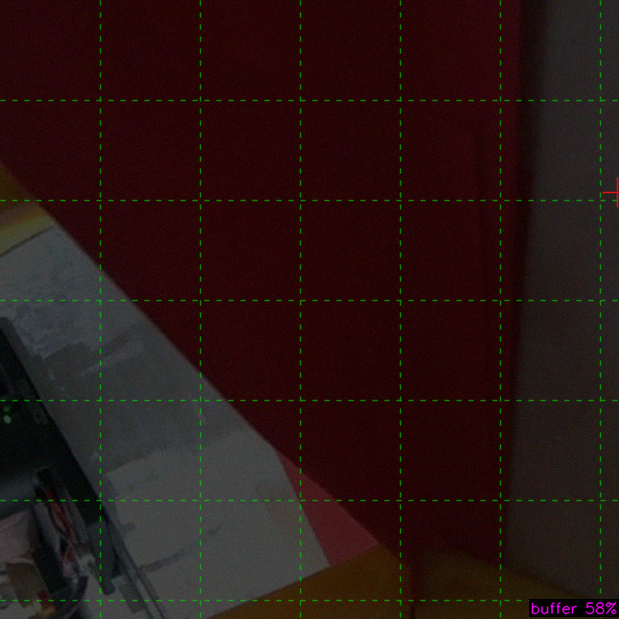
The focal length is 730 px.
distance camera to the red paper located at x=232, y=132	66 millimetres.
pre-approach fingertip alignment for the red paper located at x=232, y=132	Left by 18 millimetres, up by 58 millimetres.
